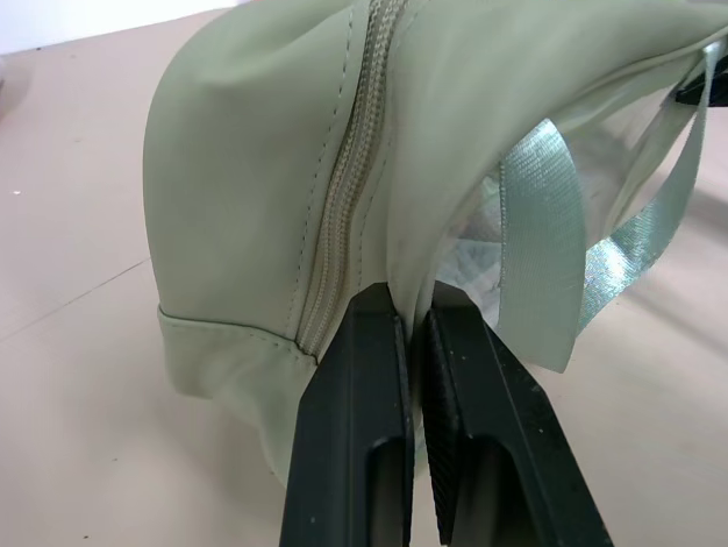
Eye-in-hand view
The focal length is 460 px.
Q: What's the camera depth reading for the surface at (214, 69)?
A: around 9.8 cm
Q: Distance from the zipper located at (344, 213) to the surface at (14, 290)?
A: around 23.2 cm
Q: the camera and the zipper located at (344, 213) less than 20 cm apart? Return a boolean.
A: true
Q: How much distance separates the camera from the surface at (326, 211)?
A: around 10.5 cm
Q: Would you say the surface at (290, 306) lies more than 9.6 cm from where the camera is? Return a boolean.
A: true
